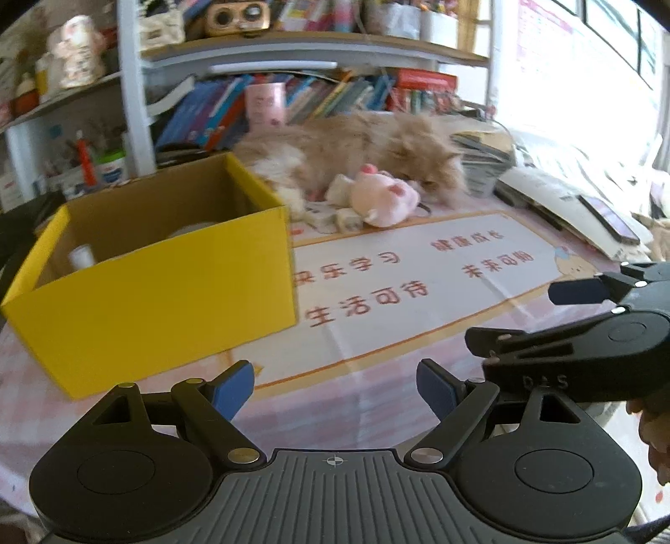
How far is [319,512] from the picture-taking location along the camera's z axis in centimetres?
4.4

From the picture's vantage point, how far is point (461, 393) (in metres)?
0.10

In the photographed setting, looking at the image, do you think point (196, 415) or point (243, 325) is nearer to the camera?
point (196, 415)

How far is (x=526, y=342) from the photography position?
122 millimetres

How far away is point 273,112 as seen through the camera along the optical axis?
60.0 centimetres

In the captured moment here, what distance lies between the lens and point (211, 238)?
0.19m

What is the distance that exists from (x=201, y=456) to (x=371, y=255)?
1.114ft

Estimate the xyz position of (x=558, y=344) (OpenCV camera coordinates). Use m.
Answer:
(0.087, 0.022, 0.099)

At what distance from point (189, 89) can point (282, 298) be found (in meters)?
0.60

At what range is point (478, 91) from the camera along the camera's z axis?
2.535 ft

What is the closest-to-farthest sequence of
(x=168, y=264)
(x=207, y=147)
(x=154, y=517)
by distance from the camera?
1. (x=154, y=517)
2. (x=168, y=264)
3. (x=207, y=147)

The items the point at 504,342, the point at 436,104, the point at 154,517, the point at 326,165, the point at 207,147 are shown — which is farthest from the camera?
the point at 436,104

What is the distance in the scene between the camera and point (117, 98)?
0.60 m

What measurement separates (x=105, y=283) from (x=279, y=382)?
0.15 meters

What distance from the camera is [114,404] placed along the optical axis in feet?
0.23

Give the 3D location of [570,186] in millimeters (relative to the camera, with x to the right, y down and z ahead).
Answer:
(511, -223, 516)

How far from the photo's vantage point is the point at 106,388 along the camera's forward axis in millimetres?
208

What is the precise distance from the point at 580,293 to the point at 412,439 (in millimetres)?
255

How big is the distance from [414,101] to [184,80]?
0.65 meters

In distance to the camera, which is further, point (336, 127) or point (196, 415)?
point (336, 127)

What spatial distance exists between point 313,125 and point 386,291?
40.5 cm

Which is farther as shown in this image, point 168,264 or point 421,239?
point 421,239

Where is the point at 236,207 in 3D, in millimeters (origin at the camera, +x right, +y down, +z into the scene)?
(-123, -100, 362)
